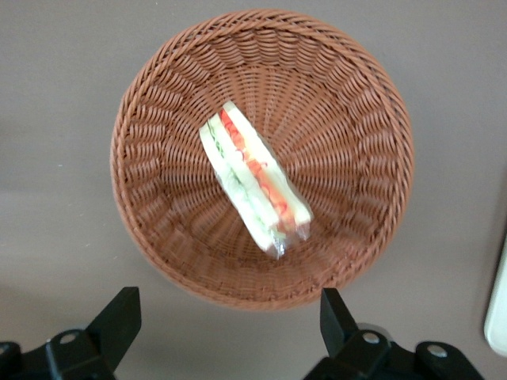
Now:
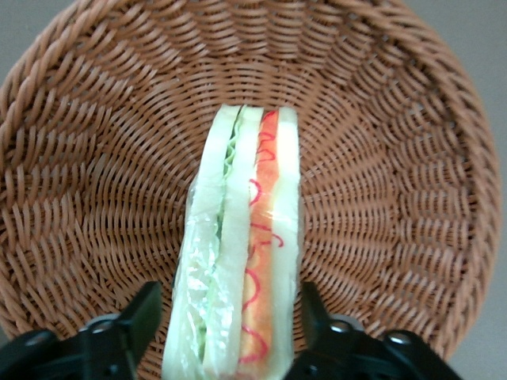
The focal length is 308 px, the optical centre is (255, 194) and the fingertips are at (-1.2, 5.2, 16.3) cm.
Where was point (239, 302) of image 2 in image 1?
[265, 199]
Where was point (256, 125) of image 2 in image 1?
[220, 124]
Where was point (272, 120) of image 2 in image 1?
[224, 115]
